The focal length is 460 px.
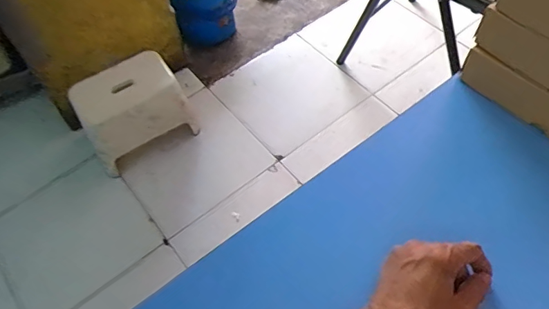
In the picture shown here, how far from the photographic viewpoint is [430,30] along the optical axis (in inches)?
66.50

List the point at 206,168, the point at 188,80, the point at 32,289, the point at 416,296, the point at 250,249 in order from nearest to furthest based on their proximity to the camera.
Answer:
the point at 416,296, the point at 250,249, the point at 32,289, the point at 206,168, the point at 188,80

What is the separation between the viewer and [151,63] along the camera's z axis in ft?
4.643

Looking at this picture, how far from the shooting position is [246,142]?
1.515 meters

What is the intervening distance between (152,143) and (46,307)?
1.789 ft

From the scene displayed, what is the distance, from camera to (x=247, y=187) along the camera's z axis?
1439 mm

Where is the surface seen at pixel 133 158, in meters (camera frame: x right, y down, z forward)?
(-0.441, 0.012, 1.454)

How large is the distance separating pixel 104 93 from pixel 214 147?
37.5 cm

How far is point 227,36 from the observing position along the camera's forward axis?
1.894 meters

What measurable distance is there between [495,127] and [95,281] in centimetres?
111.6

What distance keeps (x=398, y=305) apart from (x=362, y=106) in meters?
1.160

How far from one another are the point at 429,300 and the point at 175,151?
1.208m

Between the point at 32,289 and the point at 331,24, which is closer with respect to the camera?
the point at 32,289

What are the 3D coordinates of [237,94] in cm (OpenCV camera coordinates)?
(-13.3, -21.5, 166.4)

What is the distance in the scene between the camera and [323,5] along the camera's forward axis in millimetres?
1899

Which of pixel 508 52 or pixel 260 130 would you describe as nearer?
pixel 508 52

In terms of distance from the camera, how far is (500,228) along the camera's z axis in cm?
54.1

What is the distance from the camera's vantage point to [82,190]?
4.642 feet

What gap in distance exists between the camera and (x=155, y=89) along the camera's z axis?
138.4 centimetres

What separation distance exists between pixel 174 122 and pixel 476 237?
1.084 meters

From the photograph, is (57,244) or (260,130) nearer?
(57,244)

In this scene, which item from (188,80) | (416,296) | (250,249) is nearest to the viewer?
(416,296)

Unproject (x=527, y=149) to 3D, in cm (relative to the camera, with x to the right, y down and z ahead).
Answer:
(30.0, -0.5, 55.0)
